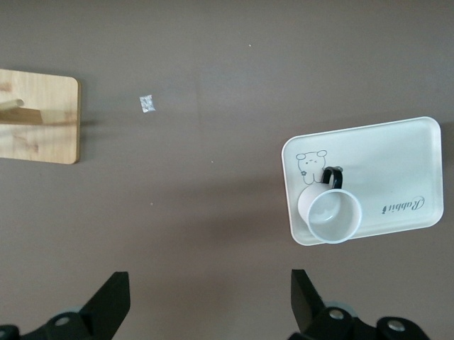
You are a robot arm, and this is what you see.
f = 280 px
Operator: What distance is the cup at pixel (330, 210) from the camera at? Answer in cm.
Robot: About 54.4 centimeters from the camera.
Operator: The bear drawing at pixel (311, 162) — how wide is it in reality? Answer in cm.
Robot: 5.0 centimeters or so.
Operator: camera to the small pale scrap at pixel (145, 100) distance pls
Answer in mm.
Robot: Roughly 508 millimeters.
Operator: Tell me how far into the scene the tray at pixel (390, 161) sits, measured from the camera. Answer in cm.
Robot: 53.3 centimeters.
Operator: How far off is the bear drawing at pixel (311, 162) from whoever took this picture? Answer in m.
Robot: About 0.530 meters from the camera.
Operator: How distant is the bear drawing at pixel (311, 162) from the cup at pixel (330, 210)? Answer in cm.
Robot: Looks like 10.5 centimeters.
